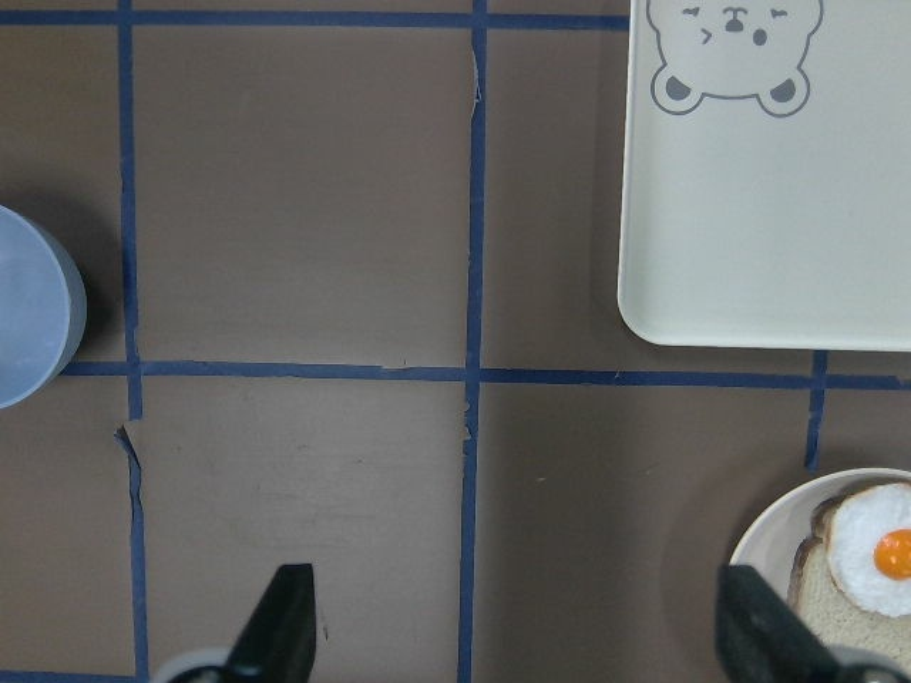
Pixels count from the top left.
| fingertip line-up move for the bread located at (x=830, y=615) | Right 247 millimetres; down 167 millimetres. |
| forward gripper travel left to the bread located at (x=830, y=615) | 288 millimetres. |
